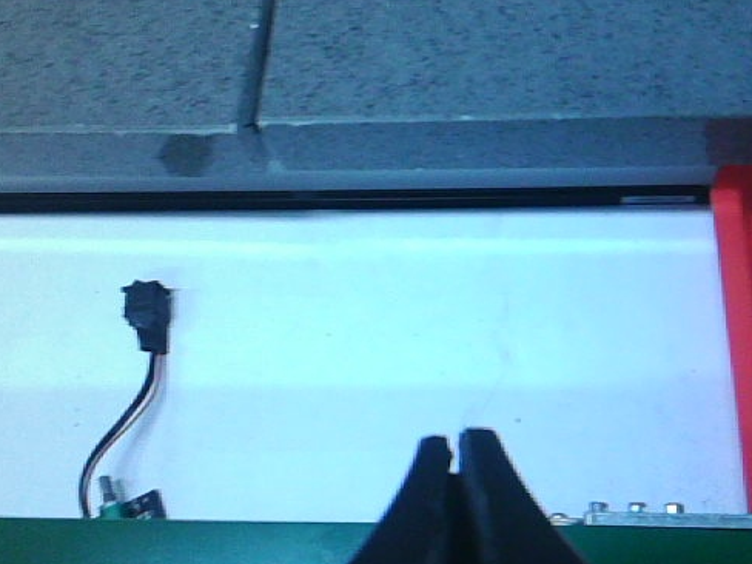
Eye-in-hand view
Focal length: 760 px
Quick question, how long is the small black connector located at column 145, row 299? Round it. Use a full sentence. -> The physical length of the small black connector located at column 145, row 299 comes to roughly 4 cm.
what is distance of the small black connector located at column 145, row 299 to the camera
Round it. Use a full sentence. -> Measured from the camera, the small black connector located at column 145, row 299 is 40 cm away.
